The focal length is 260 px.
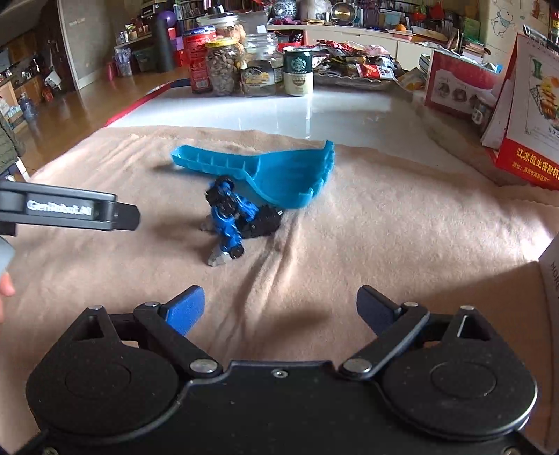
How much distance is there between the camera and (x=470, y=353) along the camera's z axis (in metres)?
0.051

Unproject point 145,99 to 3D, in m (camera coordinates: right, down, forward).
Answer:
(-0.350, -0.327, 0.540)

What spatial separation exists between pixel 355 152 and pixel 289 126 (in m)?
0.115

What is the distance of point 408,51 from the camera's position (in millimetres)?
1483

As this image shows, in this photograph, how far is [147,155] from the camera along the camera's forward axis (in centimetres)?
32.7

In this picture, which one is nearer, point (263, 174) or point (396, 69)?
point (263, 174)

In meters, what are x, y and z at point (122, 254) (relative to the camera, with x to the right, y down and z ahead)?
(-0.147, 0.024, 0.208)

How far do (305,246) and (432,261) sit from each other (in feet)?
0.353

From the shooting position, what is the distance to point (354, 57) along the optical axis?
1.534 feet

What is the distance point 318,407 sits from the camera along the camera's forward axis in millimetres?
44

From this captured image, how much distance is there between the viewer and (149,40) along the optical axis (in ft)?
7.153

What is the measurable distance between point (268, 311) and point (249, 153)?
0.649ft

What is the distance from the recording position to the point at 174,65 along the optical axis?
7.365 feet

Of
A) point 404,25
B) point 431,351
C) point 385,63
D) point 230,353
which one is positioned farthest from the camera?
point 404,25

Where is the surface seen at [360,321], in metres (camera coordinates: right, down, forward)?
(0.052, 0.062, 0.161)

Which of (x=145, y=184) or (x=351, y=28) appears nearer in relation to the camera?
(x=145, y=184)

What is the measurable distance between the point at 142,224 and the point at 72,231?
0.105 m

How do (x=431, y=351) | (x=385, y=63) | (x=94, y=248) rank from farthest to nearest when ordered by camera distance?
(x=385, y=63) → (x=94, y=248) → (x=431, y=351)

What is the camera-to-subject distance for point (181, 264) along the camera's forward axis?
20.0cm

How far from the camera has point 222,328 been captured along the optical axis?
0.162 m

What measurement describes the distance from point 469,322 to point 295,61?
47.5cm

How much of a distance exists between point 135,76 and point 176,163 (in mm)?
3285

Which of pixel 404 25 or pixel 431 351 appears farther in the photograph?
pixel 404 25
